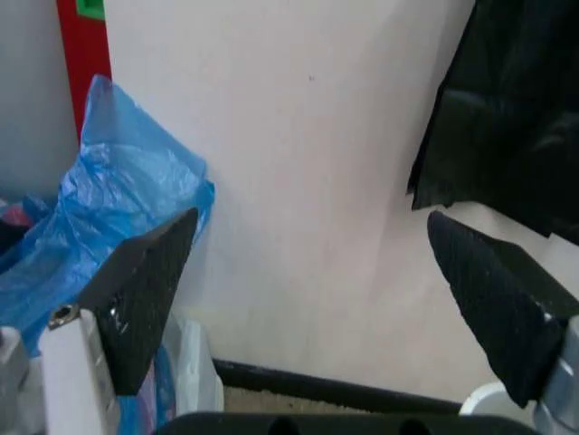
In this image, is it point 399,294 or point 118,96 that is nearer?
point 118,96

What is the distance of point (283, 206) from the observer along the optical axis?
18.64 inches

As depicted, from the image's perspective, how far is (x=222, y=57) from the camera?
39.2 cm

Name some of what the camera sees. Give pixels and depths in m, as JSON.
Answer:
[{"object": "wall", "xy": [312, 218], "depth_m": 0.479}]

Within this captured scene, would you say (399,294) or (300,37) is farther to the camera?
(399,294)

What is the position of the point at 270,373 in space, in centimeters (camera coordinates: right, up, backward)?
(-3.9, -24.3, -61.5)

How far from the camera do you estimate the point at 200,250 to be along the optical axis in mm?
514

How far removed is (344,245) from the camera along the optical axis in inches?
19.46

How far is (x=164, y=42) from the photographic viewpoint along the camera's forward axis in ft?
1.274

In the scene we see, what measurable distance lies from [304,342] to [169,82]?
0.421m

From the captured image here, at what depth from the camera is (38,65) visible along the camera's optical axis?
0.591m

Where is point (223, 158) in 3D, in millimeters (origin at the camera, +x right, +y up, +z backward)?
(-100, 71, -448)

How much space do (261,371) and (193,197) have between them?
1.089ft

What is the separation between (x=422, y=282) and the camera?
0.516 meters

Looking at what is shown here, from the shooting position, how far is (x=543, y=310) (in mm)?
71

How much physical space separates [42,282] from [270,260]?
31.0 centimetres

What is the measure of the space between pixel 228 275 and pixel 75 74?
0.422m

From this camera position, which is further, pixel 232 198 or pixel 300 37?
pixel 232 198
